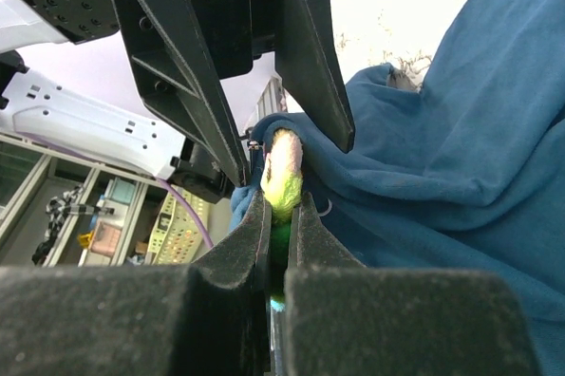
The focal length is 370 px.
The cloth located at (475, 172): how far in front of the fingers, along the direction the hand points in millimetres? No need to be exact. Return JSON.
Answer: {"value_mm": 43}
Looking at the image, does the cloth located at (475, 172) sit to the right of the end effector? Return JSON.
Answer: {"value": true}
